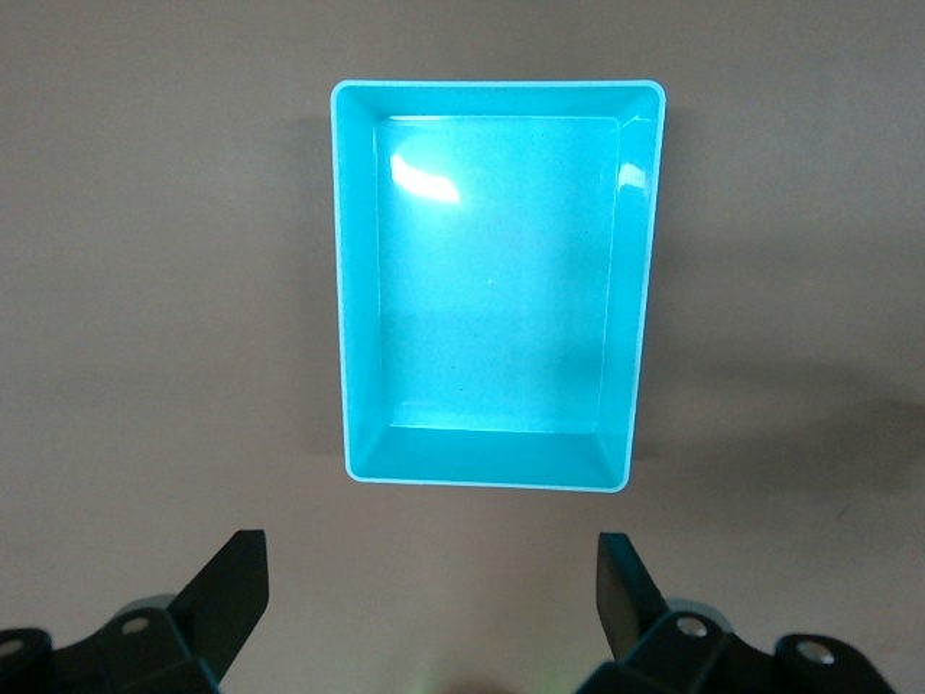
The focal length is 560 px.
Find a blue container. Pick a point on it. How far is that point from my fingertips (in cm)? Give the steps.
Where the fingertips would meet: pixel (431, 565), depth ≈ 16.4 cm
Blue container: pixel (496, 201), depth ≈ 51.4 cm
Forward = object depth - fingertip depth = 51.4 - 16.4 = 35.0 cm
Right of the fingertips ≈ 3.7 cm
Down from the fingertips ≈ -20.1 cm
Straight-line distance = √(forward² + right² + down²) = √(35.0² + 3.7² + (-20.1)²) = 40.5 cm
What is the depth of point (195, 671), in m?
0.088
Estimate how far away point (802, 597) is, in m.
0.604
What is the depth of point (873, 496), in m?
0.569
